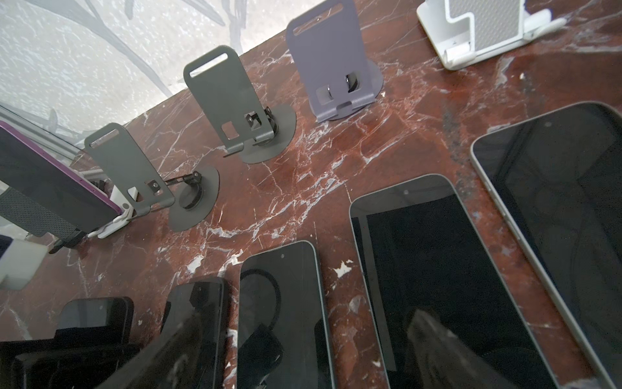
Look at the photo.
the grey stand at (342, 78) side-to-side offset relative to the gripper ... right by 3.8 centimetres
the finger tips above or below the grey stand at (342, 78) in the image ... below
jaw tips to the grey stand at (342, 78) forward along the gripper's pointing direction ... 16.1 centimetres
